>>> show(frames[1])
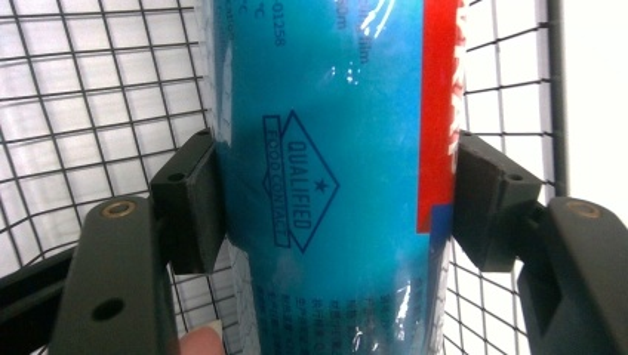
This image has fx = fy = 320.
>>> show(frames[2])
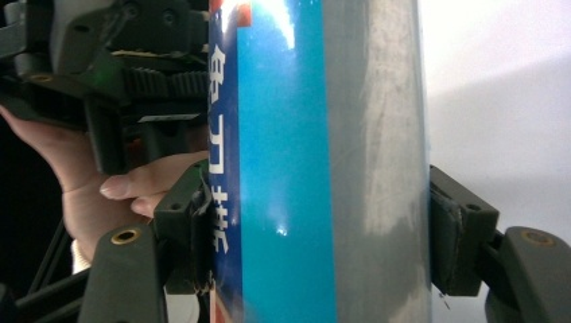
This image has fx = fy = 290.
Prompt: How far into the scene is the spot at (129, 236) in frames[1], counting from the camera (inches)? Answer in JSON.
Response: {"value_in": 2.6}

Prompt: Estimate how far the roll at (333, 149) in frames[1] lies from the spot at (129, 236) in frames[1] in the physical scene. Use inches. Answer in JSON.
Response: {"value_in": 1.8}

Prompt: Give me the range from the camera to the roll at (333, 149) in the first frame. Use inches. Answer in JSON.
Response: {"value_in": 2.7}

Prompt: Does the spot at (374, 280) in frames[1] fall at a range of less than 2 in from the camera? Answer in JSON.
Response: {"value": false}

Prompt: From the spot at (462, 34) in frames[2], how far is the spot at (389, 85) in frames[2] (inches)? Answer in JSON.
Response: {"value_in": 8.6}

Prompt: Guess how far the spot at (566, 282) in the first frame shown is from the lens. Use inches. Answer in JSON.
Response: {"value_in": 2.3}

